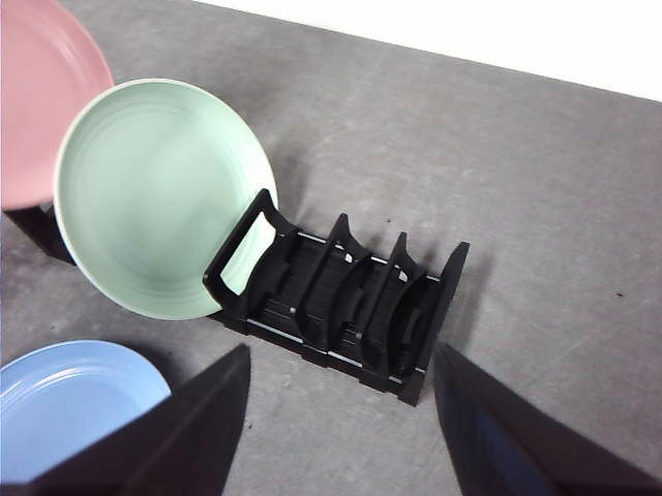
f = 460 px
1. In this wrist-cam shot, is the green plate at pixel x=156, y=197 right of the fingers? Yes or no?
no
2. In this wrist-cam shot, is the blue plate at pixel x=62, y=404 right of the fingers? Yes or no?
no
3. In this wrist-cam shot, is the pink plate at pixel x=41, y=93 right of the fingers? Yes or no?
no
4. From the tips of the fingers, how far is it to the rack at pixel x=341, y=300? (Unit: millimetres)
297 millimetres away.
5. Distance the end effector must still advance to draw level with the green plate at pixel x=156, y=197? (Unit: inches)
About 11.3 inches, forward only.
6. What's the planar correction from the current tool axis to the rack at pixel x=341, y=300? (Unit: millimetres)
It's 2 millimetres right and 125 millimetres down in the gripper's frame.
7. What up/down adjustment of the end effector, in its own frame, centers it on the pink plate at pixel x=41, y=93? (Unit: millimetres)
You'd move 49 millimetres up.
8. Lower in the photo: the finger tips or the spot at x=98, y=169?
In the photo, the finger tips appear lower than the spot at x=98, y=169.
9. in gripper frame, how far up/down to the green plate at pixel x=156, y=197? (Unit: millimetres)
Go 35 millimetres down.
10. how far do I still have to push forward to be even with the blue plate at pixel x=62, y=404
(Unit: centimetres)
Close to 21.4 centimetres.
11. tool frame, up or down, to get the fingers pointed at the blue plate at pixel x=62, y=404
It's down in the gripper's frame.
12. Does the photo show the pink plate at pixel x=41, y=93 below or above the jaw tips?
In the photo, the pink plate at pixel x=41, y=93 is above the jaw tips.
